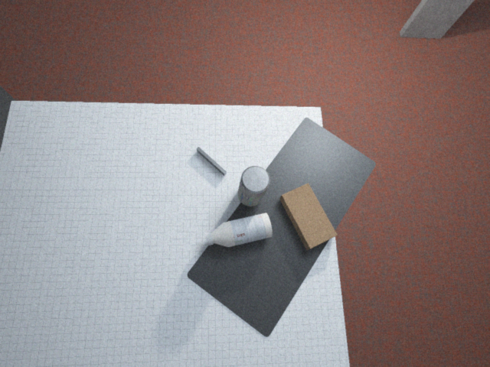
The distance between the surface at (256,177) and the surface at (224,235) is 15.0 cm.
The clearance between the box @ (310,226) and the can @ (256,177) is 4.3 cm.
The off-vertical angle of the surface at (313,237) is 90 deg.
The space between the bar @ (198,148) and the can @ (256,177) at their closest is 4.9 cm.
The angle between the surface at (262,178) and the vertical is 90 deg.
